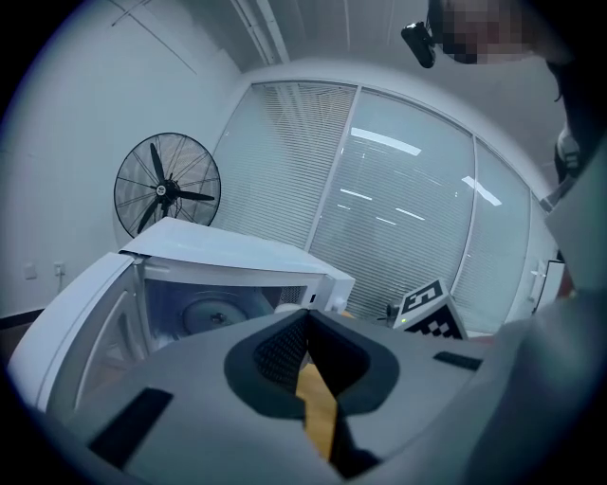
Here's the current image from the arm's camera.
Operator: The turntable at x=211, y=313 — depth in millimetres? Return JSON.
Robot: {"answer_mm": 323}
Operator: How far away from the viewer does the spot at pixel x=258, y=146 sit in millimetres? Return JSON.
Robot: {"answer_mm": 996}
Operator: The spot at pixel x=335, y=162 is how far from the camera in millimetres? Return JSON.
Robot: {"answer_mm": 869}
Operator: From this vantage point, how far off is the spot at pixel x=268, y=289 in millimetres? Return JSON.
Robot: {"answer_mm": 402}
Operator: Say how much deeper the spot at pixel x=379, y=270 sits than the spot at pixel x=230, y=312. In millimetres, please. Return JSON.
Robot: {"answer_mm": 465}
Operator: Estimate how far from the lens the spot at pixel x=297, y=296 is. In millimetres, please. Return JSON.
Robot: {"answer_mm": 316}
